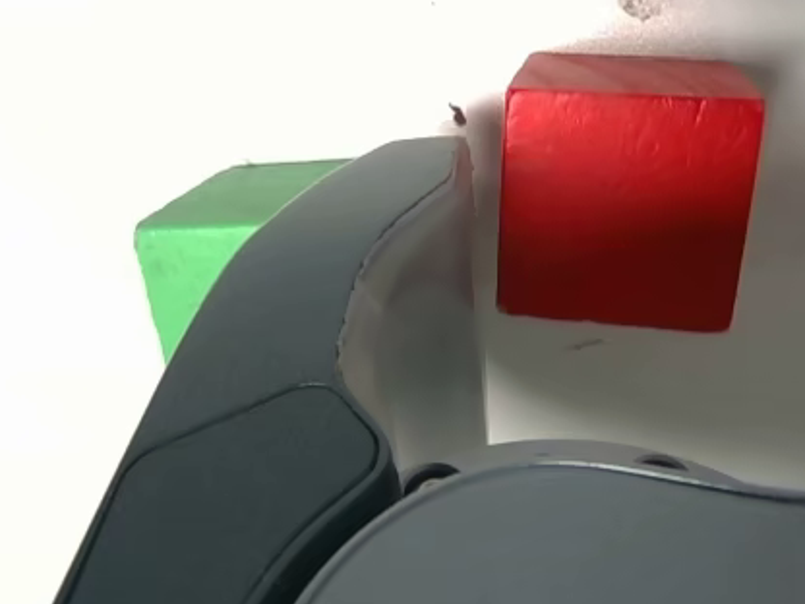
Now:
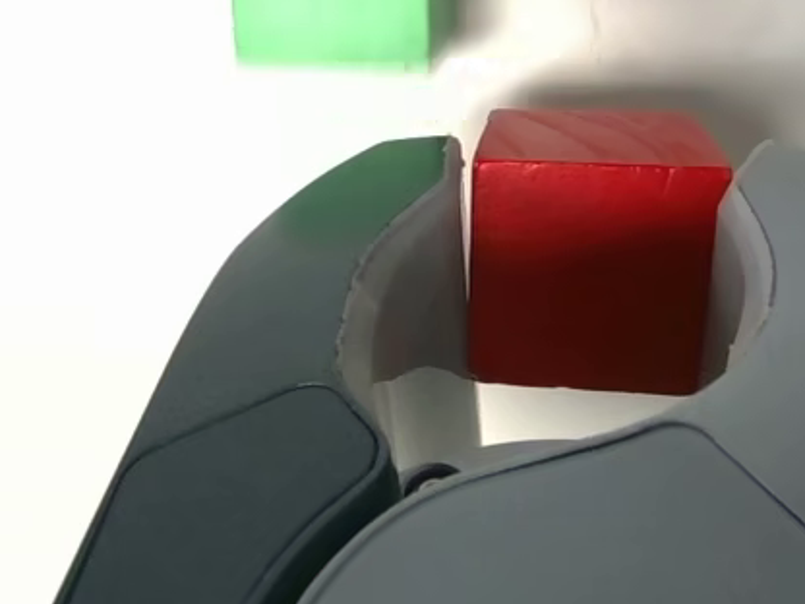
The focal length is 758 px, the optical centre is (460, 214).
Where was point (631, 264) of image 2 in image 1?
moved
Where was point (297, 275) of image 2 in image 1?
on the gripper
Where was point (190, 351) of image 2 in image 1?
on the gripper
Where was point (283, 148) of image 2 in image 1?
hidden
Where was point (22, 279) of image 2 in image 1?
[8, 511]
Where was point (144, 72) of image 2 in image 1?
[106, 335]
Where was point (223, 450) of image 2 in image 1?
on the gripper
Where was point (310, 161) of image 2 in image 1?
hidden
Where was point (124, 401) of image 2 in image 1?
out of view
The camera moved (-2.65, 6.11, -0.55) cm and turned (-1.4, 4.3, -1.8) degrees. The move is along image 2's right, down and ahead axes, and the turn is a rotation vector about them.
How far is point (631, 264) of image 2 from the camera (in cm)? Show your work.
In image 1: it moved, so can't triangulate
Depth by eye ≈ 11.5 cm
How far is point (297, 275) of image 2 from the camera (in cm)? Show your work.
In image 1: it moves with the camera, so can't triangulate
Depth by eye ≈ 9.0 cm
